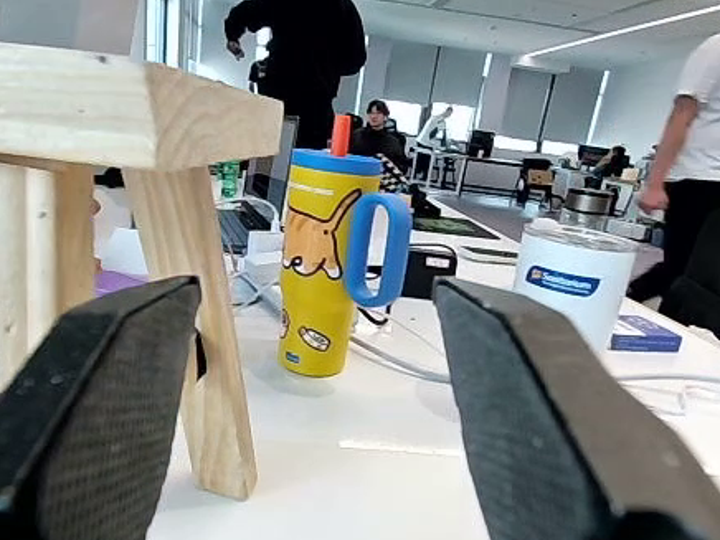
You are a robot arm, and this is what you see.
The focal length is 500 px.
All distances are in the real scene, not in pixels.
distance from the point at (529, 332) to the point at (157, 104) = 5 inches
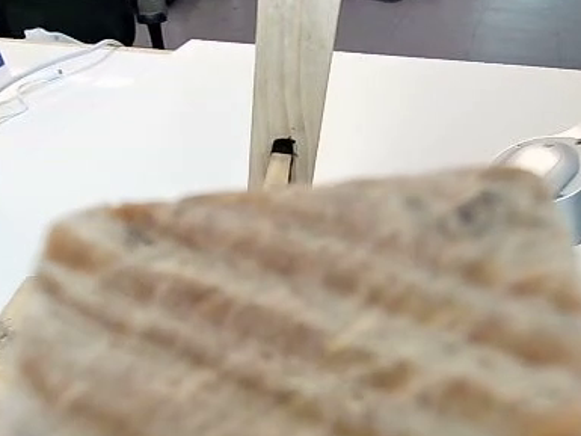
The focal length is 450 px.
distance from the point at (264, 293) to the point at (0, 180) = 21 inches
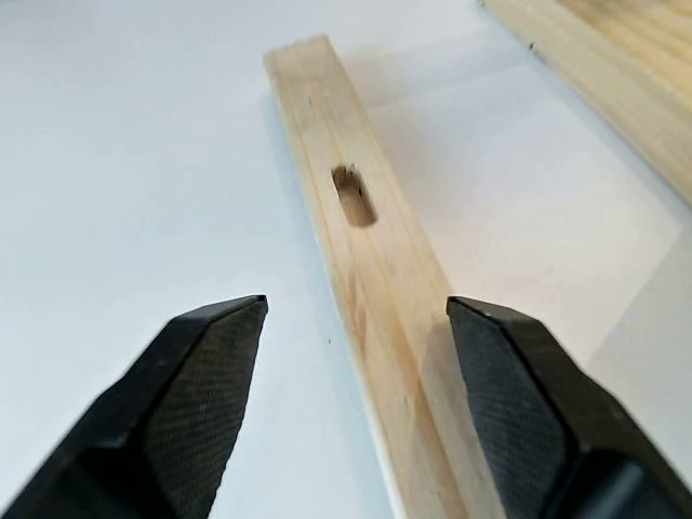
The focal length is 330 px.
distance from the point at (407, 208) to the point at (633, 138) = 5 inches
